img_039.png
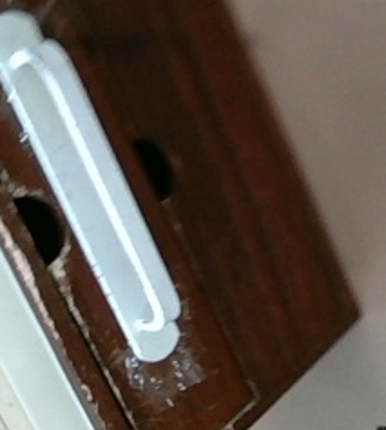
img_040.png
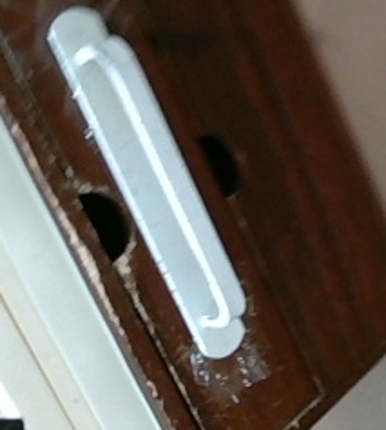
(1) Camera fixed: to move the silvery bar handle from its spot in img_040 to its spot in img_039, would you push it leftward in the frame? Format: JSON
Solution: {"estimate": "yes"}
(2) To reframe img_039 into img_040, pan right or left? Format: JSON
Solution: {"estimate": "left"}
